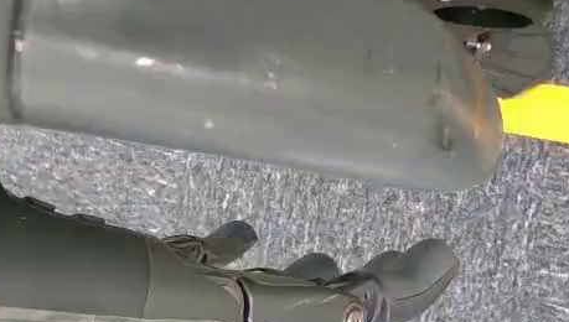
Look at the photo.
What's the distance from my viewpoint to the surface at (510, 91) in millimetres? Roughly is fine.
It's 590mm away.
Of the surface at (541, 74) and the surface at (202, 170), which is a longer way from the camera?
The surface at (202, 170) is farther.
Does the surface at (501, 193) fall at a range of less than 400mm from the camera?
No
